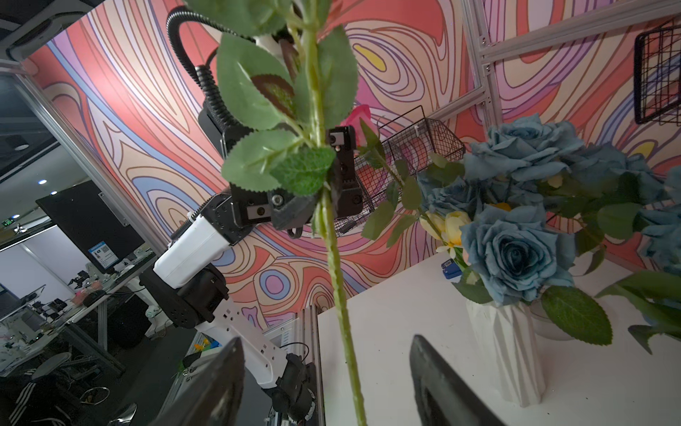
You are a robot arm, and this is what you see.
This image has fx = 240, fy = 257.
Only counting the approach direction, the white vase seen at (502, 324) is forward of the fingertip plane by 180 mm.
The side of the gripper that the white vase seen at (502, 324) is on is the right.
